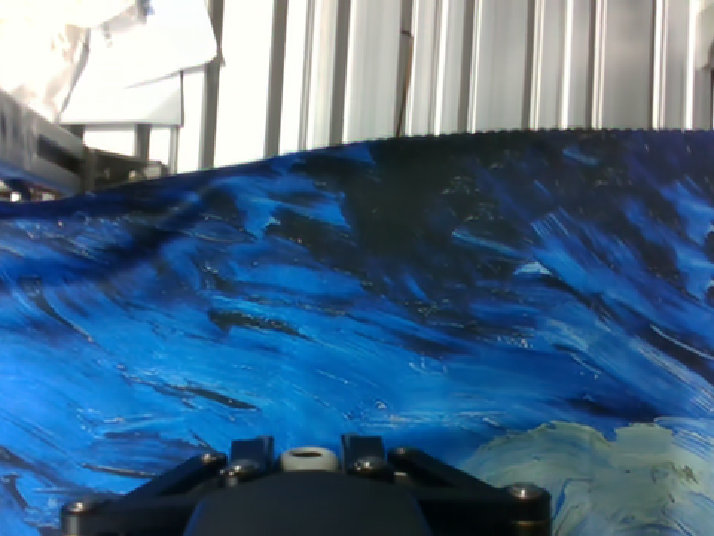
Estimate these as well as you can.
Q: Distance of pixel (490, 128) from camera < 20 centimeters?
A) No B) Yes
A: A)
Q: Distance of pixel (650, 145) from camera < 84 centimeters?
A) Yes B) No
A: A)
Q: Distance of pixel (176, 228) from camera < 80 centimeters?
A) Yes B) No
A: A)
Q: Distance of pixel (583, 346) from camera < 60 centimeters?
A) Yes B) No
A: A)
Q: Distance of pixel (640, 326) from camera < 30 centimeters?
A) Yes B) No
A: B)
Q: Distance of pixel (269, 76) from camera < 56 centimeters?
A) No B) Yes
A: B)
